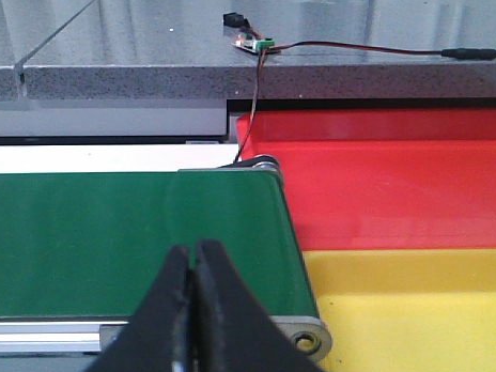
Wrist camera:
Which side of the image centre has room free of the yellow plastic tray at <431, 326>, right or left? Left
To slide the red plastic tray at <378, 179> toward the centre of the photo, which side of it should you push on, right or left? Right
